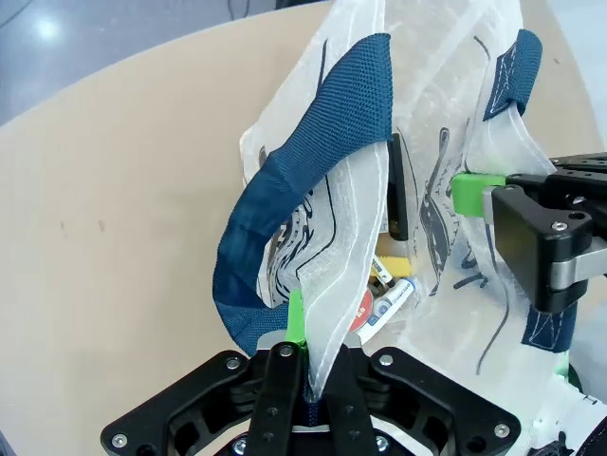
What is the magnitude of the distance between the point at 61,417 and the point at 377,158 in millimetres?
526

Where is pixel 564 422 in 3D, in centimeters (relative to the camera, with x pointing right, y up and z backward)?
(54.2, -39.2, -47.9)

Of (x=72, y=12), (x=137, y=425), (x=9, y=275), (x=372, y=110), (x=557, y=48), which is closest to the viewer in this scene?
(x=137, y=425)

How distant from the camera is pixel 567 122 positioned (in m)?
0.43

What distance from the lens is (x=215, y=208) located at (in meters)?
0.37

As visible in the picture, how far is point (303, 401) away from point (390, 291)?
0.921ft

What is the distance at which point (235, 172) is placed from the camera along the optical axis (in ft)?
1.23

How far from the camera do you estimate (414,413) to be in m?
0.09

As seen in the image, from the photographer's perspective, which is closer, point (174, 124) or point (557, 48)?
point (174, 124)

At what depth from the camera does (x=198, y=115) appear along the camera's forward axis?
1.204 feet

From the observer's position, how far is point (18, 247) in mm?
341

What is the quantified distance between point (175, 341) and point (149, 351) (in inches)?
1.49

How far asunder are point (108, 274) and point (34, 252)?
0.386 feet

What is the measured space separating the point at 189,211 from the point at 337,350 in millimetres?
302

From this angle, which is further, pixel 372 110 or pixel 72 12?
pixel 72 12

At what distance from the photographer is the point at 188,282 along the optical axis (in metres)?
0.37

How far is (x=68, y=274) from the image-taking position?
0.35 meters

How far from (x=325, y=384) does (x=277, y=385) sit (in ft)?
0.05

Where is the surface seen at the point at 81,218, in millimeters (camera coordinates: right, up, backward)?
(-266, 17, -353)

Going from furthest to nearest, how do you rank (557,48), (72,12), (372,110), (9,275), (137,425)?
(72,12) → (557,48) → (9,275) → (372,110) → (137,425)

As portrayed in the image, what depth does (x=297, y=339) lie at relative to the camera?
119mm

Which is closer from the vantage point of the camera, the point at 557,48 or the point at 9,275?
the point at 9,275

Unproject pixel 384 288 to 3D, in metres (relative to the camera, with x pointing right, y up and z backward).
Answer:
(0.090, -0.061, -0.368)
